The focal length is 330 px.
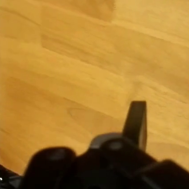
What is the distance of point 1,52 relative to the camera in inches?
25.20

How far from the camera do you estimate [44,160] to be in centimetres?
11.2

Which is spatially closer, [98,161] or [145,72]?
[98,161]

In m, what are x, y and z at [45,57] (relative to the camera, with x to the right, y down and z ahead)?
(-0.079, -0.062, 0.585)

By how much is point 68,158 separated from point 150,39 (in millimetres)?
370

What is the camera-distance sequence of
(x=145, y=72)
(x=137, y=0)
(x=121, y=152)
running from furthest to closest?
1. (x=145, y=72)
2. (x=137, y=0)
3. (x=121, y=152)

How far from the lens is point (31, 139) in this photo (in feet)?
2.228

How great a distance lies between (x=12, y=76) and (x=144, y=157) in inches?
22.25

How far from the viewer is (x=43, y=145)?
2.188ft

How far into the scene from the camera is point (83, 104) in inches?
22.55

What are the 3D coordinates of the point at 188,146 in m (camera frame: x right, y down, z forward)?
(0.140, 0.079, 0.483)

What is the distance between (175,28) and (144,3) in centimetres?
5.6

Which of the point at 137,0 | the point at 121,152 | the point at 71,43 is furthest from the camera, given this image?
the point at 71,43

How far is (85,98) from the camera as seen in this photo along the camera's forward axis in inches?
22.27

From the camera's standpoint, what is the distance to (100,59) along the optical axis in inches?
20.47

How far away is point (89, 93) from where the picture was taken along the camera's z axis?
55.7 centimetres

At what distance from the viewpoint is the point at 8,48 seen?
0.627 metres

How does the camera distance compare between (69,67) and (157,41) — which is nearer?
(157,41)

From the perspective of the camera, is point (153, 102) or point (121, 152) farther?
point (153, 102)

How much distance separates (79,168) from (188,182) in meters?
0.041

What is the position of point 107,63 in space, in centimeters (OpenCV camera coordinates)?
(2.0, -4.8, 51.6)

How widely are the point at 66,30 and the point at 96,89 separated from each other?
0.105 m

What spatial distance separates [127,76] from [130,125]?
0.375 metres
